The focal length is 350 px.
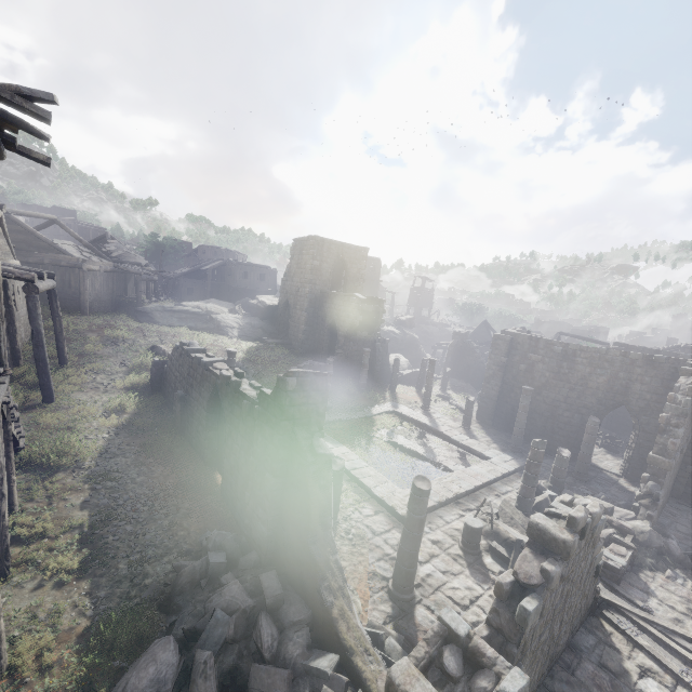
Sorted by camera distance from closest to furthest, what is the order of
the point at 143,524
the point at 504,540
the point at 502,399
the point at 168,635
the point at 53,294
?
the point at 168,635 < the point at 143,524 < the point at 504,540 < the point at 53,294 < the point at 502,399

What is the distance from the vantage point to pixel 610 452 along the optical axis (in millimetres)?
22609

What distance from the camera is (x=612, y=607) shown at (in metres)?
10.0

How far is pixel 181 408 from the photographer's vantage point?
15211 millimetres

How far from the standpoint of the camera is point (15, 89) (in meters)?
5.56

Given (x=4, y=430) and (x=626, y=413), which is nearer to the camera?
(x=4, y=430)

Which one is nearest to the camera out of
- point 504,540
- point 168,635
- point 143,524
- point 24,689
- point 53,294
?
point 24,689

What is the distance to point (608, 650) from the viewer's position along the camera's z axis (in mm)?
8641

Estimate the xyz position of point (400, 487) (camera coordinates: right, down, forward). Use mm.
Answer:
(2430, 6280, 15398)

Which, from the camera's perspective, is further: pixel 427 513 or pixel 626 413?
pixel 626 413

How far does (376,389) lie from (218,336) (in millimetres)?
14384

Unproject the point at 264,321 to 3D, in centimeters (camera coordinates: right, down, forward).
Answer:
(-842, -251, 3569)

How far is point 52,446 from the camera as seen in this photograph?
11.9m

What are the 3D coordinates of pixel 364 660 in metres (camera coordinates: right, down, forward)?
(0.37, 6.06, 6.68)

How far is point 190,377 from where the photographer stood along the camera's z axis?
1484 cm

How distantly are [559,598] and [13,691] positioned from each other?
1000 cm

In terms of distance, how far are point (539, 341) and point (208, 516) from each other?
21.3 meters

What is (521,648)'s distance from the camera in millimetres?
5961

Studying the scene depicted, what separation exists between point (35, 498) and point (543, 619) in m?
13.3

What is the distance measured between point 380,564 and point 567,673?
4.86 meters

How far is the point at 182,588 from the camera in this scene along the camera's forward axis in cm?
817

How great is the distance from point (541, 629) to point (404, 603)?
12.1ft

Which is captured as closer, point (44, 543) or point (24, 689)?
point (24, 689)
